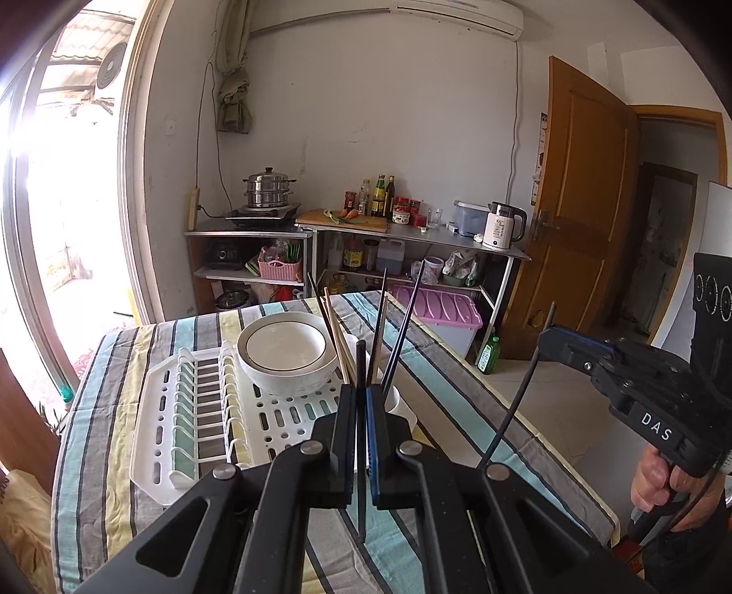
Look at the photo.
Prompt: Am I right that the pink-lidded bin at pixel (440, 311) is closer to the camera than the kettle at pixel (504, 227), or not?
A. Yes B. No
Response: B

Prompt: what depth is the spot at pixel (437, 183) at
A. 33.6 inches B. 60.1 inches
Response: B

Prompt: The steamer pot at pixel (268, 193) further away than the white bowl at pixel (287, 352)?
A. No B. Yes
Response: B

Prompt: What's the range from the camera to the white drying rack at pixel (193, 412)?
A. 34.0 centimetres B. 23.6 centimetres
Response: A

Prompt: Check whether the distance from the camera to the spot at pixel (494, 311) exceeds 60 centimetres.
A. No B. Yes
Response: B

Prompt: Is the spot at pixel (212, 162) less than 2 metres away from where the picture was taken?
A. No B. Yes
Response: B

